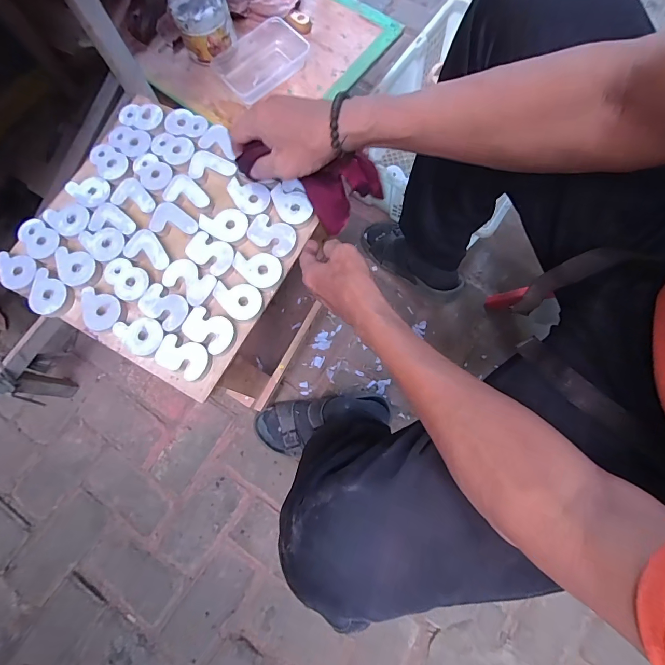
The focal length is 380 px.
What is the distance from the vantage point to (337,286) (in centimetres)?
37.7

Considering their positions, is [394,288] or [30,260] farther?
[394,288]

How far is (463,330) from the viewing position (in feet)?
2.693

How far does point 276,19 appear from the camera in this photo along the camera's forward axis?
28.97 inches

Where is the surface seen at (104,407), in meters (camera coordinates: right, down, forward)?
(-0.496, 0.163, 0.822)

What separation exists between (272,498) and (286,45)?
0.901 metres

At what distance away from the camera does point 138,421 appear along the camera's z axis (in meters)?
0.810

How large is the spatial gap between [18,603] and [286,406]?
0.648 metres

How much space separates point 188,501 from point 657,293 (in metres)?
0.811

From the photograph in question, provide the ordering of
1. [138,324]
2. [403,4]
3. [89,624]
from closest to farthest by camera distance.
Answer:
[138,324] → [89,624] → [403,4]

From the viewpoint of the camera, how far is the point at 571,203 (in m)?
0.407

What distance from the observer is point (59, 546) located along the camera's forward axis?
0.760 metres

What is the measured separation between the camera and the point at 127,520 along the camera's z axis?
2.545 ft

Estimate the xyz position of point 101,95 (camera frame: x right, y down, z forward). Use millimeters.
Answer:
(-447, -459, 735)

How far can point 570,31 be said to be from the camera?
351mm

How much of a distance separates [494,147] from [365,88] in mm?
812

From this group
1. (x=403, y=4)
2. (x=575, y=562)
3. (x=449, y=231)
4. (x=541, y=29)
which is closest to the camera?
(x=575, y=562)

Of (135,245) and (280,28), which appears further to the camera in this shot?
(280,28)

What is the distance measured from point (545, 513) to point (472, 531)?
0.191 feet

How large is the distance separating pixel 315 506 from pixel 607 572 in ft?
0.601

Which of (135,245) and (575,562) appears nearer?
(575,562)

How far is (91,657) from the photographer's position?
705 mm

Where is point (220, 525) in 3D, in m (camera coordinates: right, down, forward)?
(-0.221, 0.382, 0.749)
